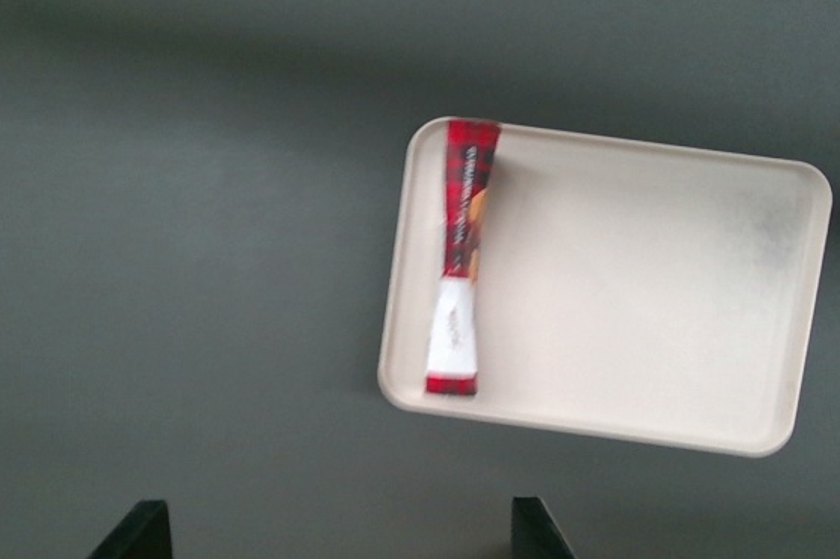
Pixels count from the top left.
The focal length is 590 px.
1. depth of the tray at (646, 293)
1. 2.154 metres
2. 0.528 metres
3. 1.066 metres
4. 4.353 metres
2. 0.528 metres
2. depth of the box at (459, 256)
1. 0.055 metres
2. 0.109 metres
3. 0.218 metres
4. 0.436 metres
4. 0.436 metres
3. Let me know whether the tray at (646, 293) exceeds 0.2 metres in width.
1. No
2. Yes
2. Yes
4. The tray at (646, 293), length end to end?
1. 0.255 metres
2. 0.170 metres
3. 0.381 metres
3. 0.381 metres
